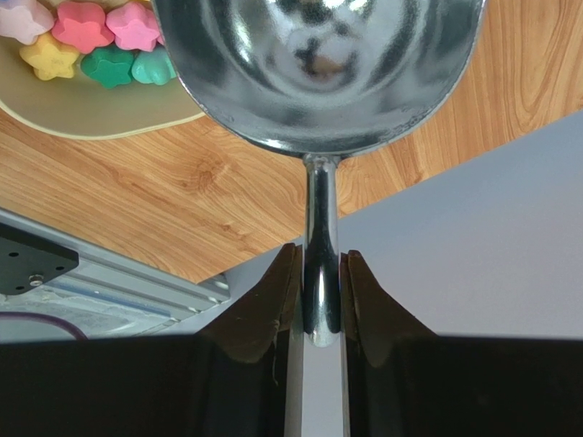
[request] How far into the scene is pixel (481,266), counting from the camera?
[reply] approximately 46.2 cm
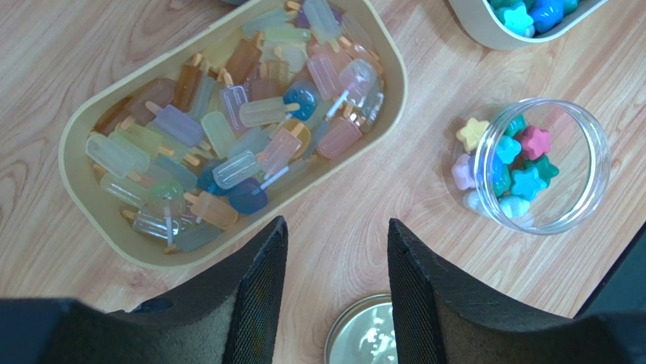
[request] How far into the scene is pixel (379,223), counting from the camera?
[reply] approximately 29.2 cm
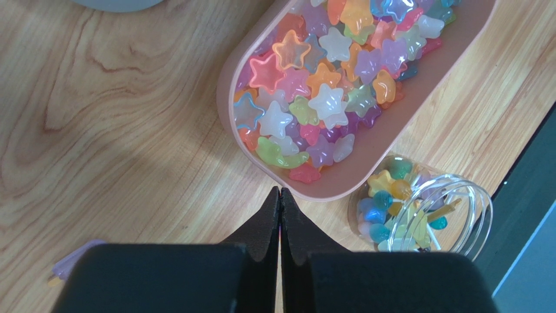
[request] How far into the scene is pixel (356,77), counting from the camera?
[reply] approximately 17.3 cm
